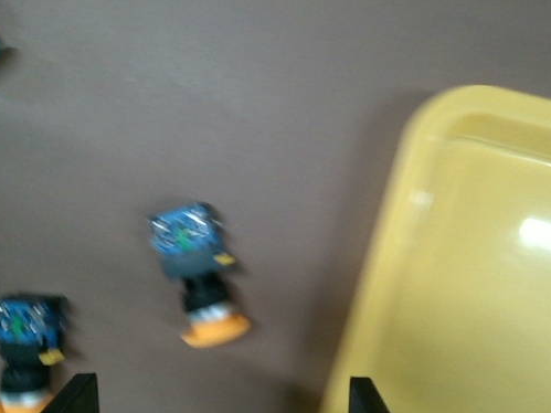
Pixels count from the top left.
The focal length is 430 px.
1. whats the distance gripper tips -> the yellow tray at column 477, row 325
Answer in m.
0.173
